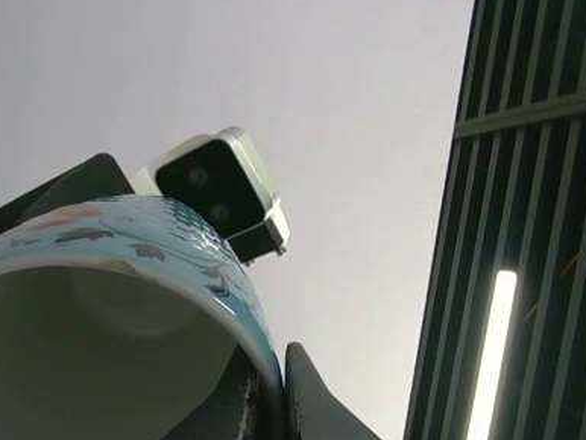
- pixel (214, 76) distance from viewpoint (centimeters): 80
- pixel (255, 278) distance from viewpoint (centimeters): 81
- pixel (198, 167) distance from viewpoint (centimeters): 27
- pixel (117, 293) distance from viewpoint (centimeters): 19
- pixel (513, 18) distance from viewpoint (centimeters): 221
- pixel (73, 374) distance from viewpoint (centimeters): 17
